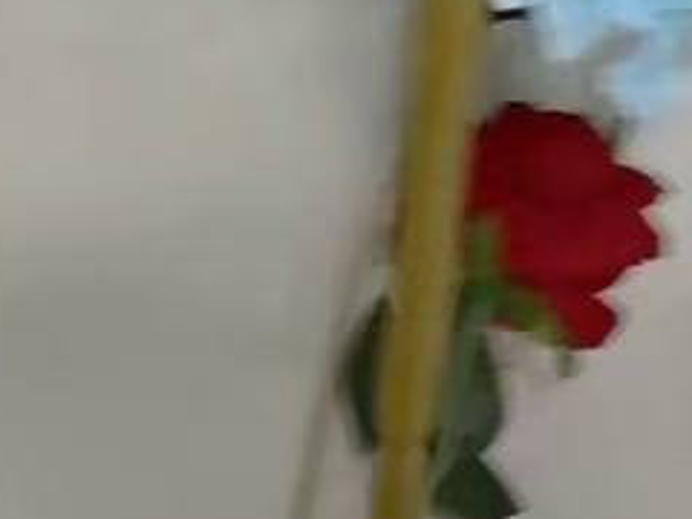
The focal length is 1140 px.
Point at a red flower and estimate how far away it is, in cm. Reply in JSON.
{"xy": [557, 206], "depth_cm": 36.9}
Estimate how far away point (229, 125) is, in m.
0.384
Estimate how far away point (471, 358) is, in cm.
40.6
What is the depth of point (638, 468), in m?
0.468
